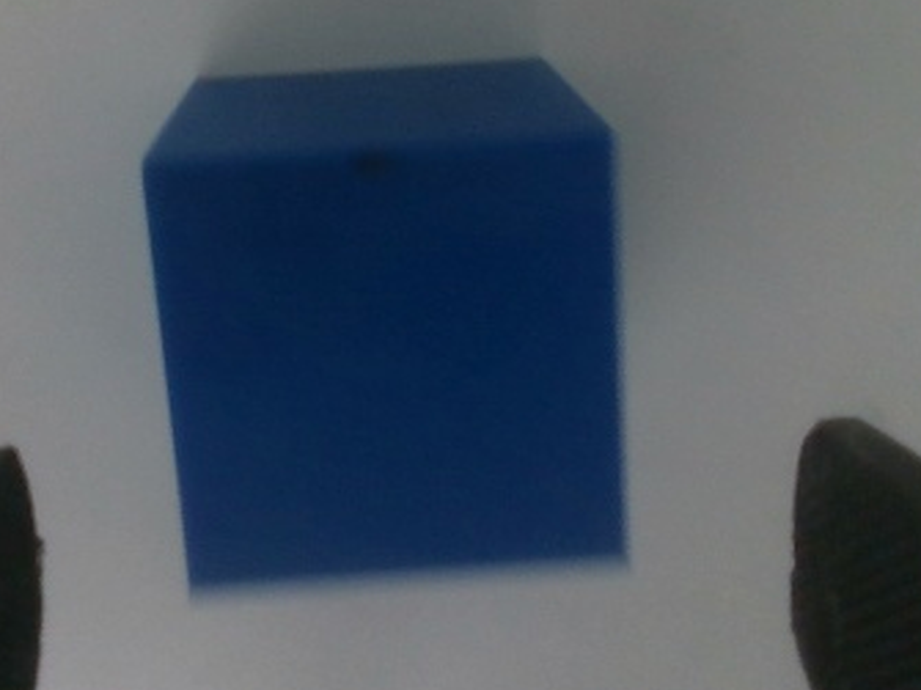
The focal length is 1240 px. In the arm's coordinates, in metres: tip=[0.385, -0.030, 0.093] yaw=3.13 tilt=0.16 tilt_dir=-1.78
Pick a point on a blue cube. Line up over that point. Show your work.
Blue cube: pixel (391, 317)
Spot straight below the gripper: (425, 442)
Error right in the image ≈ -0.003 m
Error up in the image ≈ 0.015 m
Image right, in the arm's axes = (cos(yaw), sin(yaw)) = (cos(3.13), sin(3.13)) = (-1.000, 0.012)
Image up, in the arm's axes = (-sin(yaw), cos(yaw)) = (-0.012, -1.000)
Move = error right * image right + error up * image up = -0.003 * (-1.000, 0.012) + 0.015 * (-0.012, -1.000) = (0.003, -0.015) m
New position = tip + move = (0.385, -0.030) + (0.003, -0.015) = (0.388, -0.045) m
Length of the move = sqrt(0.003^2 + (-0.015)^2) = 0.015 m
Lined up already (within 0.02 m)? 0.015 < 0.02, so yes
